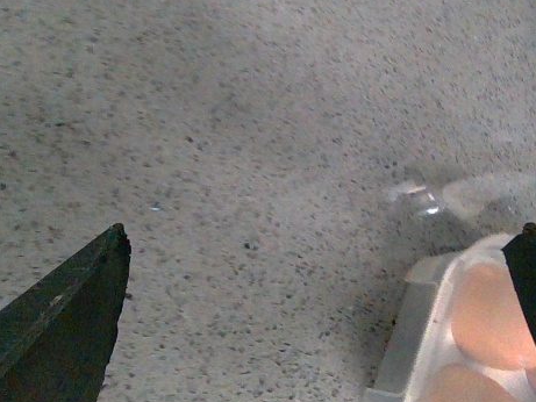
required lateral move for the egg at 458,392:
right
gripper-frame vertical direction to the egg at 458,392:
down
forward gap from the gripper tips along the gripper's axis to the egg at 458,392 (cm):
2.3
